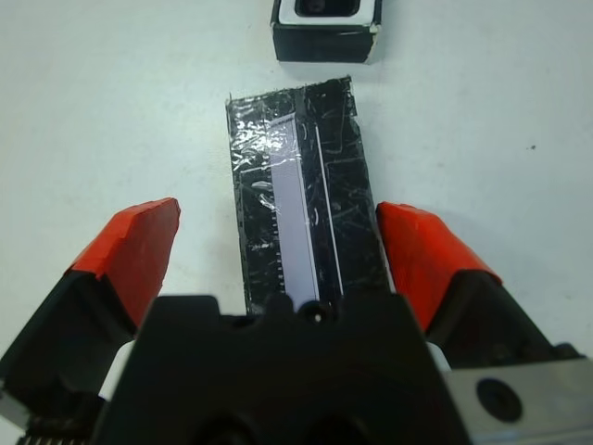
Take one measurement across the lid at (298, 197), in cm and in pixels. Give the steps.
True size ≈ 5.1 cm
Edges: (236, 209), (369, 184)
Apparent size = √((369 - 236)² + (209 - 184)²) = 135 px
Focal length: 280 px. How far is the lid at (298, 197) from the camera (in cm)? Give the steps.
Distance from the camera = focal length · true size / apparent size = 280 · 5.1 / 135 = 10.6 cm
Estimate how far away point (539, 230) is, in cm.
11.6
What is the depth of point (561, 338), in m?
0.11
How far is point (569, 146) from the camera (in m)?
0.12
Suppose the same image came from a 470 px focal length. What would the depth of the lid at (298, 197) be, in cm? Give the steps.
Distance from the camera = focal length · true size / apparent size = 470 · 5.1 / 135 = 17.8 cm
